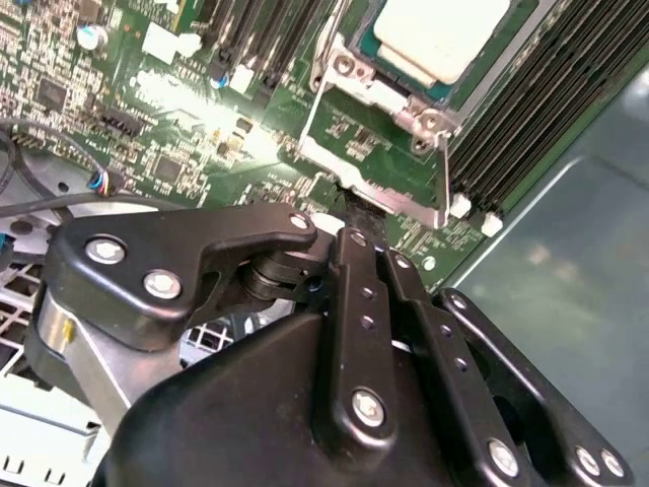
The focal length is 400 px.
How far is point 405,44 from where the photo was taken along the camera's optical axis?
163 millimetres

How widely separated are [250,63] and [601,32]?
0.15 meters

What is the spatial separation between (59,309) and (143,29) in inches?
5.68

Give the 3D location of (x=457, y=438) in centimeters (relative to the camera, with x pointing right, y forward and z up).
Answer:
(2.3, 6.8, -3.4)

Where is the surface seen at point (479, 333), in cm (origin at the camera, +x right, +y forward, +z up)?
(4.3, 10.9, -2.5)

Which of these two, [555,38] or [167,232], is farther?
[555,38]

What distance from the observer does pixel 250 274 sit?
0.373 ft

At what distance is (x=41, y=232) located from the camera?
0.23 meters

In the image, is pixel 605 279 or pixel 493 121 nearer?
pixel 605 279

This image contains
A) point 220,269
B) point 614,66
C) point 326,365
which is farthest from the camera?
point 614,66

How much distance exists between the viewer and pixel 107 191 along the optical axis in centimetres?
18.7

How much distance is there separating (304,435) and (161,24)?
17.3 cm

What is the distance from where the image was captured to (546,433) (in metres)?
0.09

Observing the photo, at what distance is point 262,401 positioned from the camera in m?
0.06

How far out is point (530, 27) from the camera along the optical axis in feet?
0.54

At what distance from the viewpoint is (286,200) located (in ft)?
0.68

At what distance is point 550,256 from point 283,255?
13.0 centimetres
